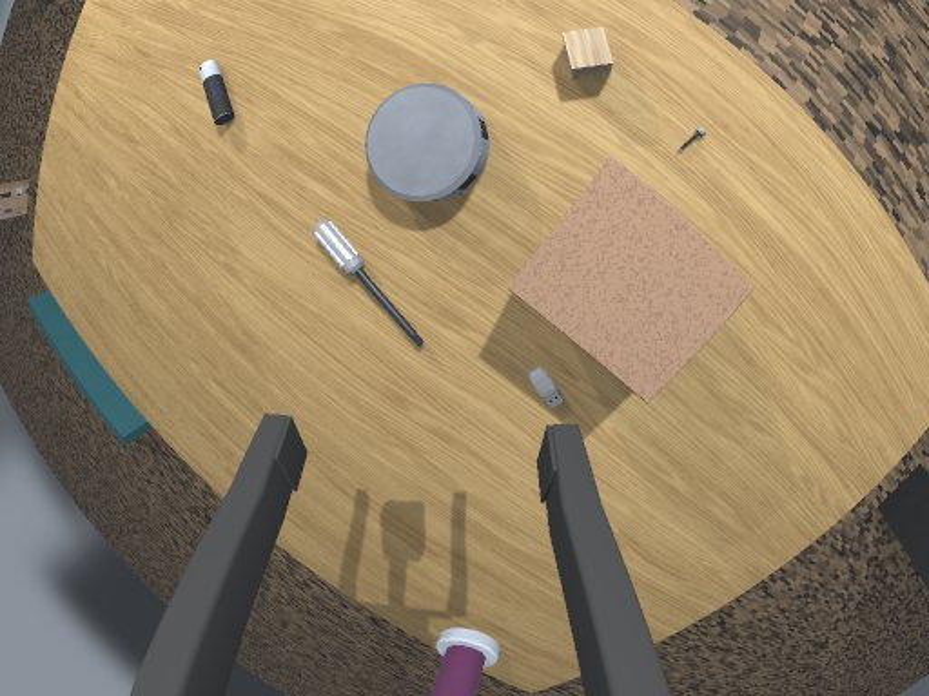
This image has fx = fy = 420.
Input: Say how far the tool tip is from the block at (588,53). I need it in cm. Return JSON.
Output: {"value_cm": 25.4}
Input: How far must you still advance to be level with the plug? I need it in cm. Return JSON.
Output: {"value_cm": 15.4}
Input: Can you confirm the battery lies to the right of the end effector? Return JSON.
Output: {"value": false}
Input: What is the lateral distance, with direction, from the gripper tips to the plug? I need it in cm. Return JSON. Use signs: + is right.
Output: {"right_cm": 7.4}
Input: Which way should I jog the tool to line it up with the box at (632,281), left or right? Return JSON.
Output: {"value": "right"}
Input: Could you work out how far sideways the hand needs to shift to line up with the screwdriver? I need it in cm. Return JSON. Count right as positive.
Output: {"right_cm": -7.5}
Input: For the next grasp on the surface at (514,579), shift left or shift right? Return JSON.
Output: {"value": "right"}
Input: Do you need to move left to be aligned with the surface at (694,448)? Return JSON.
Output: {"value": false}
